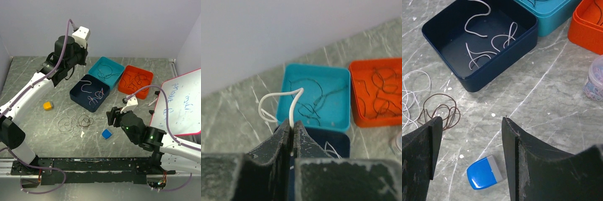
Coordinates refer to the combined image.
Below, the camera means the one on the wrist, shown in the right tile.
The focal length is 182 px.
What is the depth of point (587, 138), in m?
0.288
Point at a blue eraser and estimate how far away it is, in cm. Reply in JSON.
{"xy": [484, 178], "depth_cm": 28.3}
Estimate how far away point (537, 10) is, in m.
0.404
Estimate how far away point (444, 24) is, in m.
0.424
